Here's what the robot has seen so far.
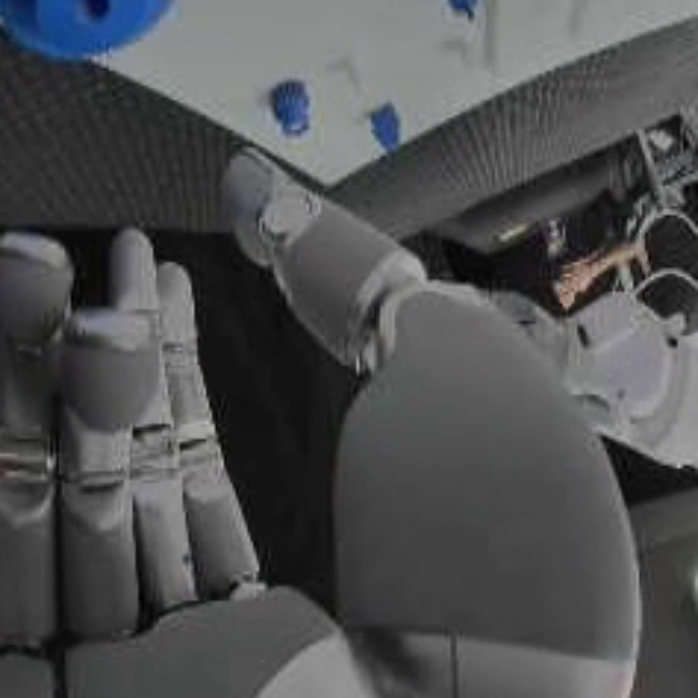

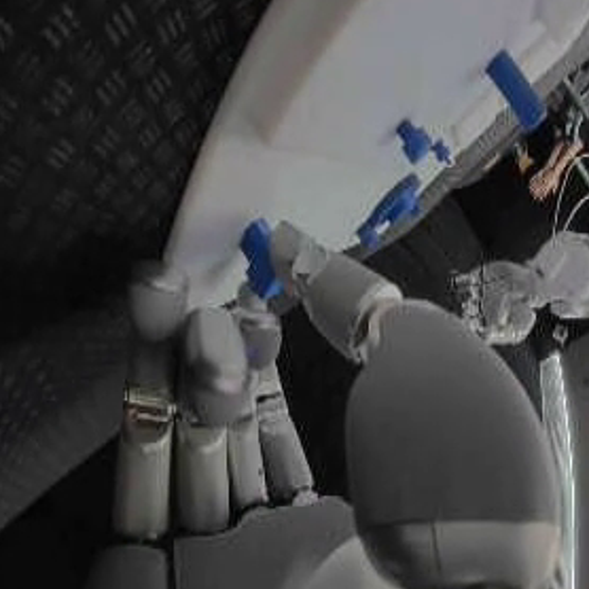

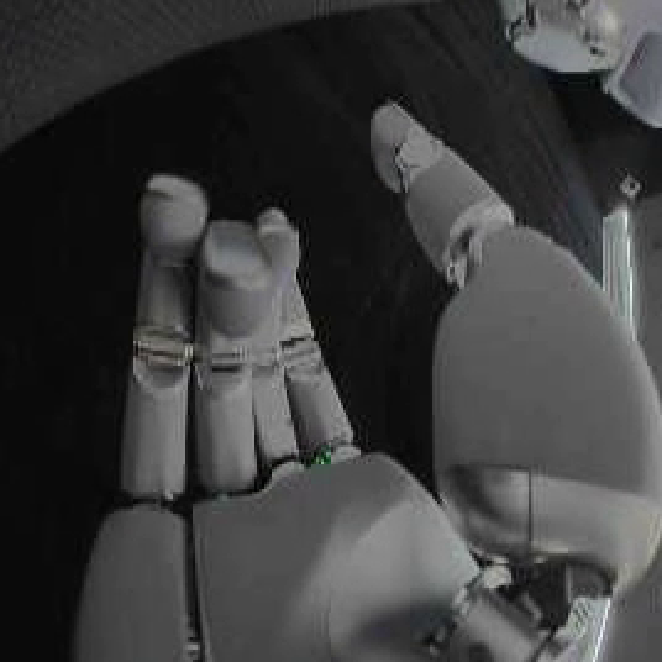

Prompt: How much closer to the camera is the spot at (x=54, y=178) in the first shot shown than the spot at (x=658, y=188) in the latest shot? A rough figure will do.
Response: 1592 millimetres

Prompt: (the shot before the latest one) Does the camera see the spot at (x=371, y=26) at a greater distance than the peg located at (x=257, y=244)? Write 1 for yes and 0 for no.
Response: 0

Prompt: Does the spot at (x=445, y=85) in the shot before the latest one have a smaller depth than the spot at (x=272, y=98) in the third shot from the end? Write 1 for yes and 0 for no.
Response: 1

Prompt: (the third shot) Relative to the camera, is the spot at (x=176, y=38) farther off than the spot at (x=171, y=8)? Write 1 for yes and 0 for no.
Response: 1

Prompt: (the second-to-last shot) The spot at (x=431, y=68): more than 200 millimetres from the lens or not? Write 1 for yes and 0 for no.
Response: 0

